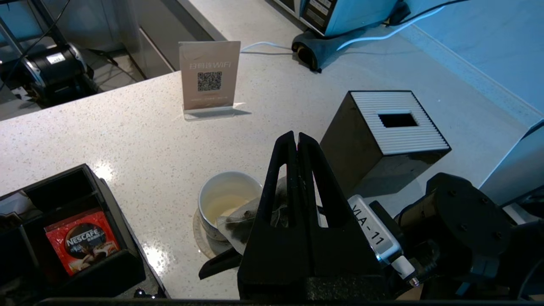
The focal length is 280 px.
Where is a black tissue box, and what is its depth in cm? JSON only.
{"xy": [382, 136], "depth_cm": 41.7}
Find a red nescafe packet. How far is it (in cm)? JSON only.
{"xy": [80, 246], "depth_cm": 33.3}
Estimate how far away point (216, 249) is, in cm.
41.5
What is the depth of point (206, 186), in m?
0.373
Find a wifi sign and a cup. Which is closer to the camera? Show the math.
Wifi sign: pixel (208, 77), depth ≈ 49.8 cm
Cup: pixel (229, 199), depth ≈ 41.9 cm
Comparison: 41.9 < 49.8
Answer: cup
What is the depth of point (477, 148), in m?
0.695
